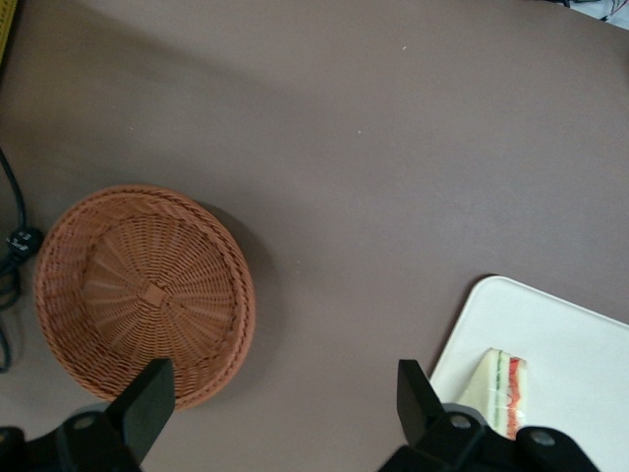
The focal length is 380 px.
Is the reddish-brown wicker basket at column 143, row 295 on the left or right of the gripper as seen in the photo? left
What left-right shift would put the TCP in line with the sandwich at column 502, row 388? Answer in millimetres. 239 millimetres to the right
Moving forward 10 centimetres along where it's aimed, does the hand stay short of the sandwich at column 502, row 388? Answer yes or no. yes
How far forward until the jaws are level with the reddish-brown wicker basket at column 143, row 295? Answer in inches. 13.5 inches
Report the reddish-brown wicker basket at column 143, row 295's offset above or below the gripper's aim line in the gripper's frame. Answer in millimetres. 79 millimetres down
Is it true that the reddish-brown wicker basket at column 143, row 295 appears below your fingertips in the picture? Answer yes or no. no
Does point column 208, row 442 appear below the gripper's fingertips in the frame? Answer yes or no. yes
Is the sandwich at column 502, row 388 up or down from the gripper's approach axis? down
